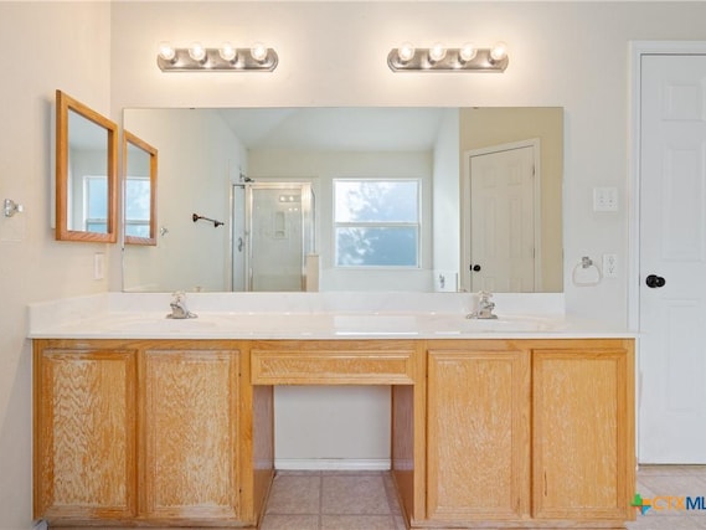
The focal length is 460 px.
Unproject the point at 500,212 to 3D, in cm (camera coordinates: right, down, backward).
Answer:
(68, -24, -214)

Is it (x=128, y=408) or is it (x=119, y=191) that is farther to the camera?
(x=119, y=191)

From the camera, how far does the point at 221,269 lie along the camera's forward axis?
2.14 meters

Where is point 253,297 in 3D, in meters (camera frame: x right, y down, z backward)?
(-0.47, 0.15, -2.15)

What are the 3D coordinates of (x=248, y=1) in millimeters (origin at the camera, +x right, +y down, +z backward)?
(-480, -1210, -2105)

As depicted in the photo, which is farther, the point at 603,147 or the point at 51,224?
the point at 603,147

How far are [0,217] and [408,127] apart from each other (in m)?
1.62

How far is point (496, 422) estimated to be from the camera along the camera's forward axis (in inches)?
64.3

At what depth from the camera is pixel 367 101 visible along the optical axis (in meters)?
2.13

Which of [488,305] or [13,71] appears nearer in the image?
[13,71]

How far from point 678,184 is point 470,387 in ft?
4.83

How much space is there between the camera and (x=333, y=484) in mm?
2061

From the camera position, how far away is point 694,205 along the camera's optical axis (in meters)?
2.20

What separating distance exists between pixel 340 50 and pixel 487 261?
3.87 feet

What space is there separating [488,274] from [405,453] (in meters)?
0.87

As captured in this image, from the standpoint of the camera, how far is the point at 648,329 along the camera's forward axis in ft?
7.25

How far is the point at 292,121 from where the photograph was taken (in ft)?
6.95

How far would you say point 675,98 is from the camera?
2185 millimetres

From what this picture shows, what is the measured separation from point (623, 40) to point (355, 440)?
2.24 metres

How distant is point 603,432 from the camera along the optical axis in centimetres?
163

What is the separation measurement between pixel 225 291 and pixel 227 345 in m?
0.58
